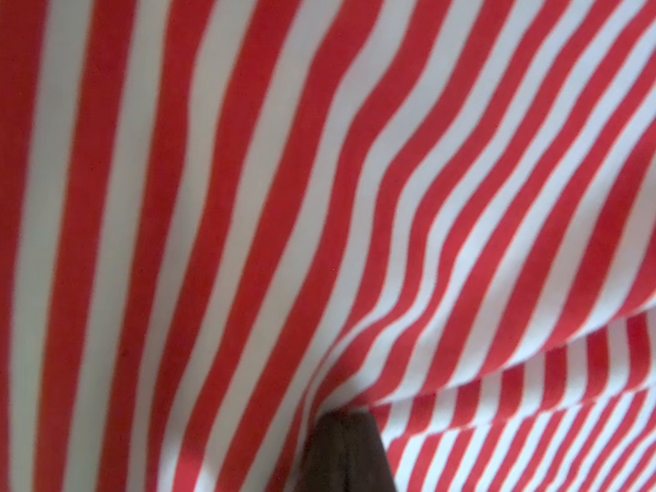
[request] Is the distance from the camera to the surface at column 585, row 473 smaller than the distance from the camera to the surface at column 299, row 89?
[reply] No
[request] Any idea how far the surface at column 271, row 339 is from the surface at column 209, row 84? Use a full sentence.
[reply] The estimated distance from the surface at column 209, row 84 to the surface at column 271, row 339 is 45mm.
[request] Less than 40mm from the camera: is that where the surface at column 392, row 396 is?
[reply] No
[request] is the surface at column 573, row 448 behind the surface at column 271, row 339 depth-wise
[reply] Yes
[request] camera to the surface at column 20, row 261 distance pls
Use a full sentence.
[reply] The surface at column 20, row 261 sits 65mm from the camera.
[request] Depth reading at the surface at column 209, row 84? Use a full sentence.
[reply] As far as I can tell, the surface at column 209, row 84 is 60mm from the camera.
